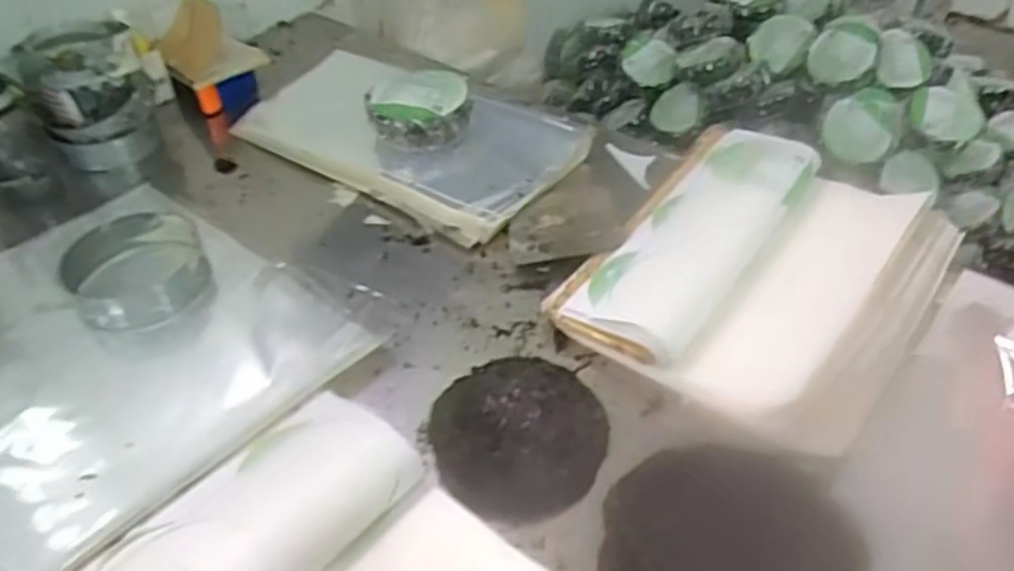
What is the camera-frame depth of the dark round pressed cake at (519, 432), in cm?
83.8
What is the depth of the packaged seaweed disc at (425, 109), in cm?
121.5
